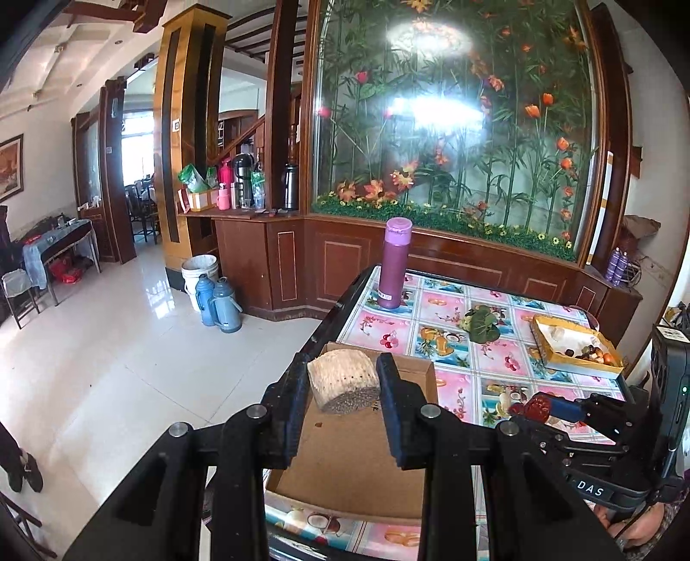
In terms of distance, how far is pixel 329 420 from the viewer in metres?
0.377

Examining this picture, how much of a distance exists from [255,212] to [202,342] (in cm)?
91.4

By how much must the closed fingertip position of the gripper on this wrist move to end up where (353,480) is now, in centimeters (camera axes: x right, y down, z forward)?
(1.4, 21.9, 15.9)

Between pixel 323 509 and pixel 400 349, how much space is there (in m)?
0.366

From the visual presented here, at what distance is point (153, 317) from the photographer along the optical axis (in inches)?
67.86

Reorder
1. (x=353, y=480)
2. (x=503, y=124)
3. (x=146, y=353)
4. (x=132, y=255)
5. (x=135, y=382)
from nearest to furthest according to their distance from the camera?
1. (x=353, y=480)
2. (x=503, y=124)
3. (x=135, y=382)
4. (x=146, y=353)
5. (x=132, y=255)

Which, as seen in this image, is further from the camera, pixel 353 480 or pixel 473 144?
pixel 473 144

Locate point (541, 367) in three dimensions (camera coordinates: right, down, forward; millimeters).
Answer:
(463, 178, 474)

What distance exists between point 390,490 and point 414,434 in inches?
12.08

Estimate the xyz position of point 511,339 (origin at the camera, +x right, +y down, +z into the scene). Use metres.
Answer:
(0.424, 0.124, 0.565)

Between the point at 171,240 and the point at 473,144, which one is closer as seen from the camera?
the point at 473,144

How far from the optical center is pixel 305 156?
4.605ft

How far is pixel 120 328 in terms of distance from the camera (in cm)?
155.1

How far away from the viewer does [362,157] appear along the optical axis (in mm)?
1377

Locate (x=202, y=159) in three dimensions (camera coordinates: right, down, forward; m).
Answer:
(-1.122, -1.040, 1.710)

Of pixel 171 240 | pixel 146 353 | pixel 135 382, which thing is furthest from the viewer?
pixel 171 240

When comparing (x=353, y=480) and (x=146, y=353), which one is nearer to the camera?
(x=353, y=480)

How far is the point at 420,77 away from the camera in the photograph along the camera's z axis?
41.15 inches

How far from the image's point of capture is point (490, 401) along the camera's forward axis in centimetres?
40.9

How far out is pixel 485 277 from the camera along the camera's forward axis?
1397mm

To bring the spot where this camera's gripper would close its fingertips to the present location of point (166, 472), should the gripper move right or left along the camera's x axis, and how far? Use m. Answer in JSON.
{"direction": "left", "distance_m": 0.046}

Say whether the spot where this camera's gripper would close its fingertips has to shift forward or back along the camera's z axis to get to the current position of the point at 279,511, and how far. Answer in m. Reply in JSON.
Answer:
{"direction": "forward", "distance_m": 0.109}

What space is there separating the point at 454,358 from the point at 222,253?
1.635 m

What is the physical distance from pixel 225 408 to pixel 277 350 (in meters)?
0.508

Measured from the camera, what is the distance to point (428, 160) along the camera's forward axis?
127.7cm

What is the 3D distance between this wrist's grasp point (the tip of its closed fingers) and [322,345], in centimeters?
41.5

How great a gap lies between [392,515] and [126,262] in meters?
3.838
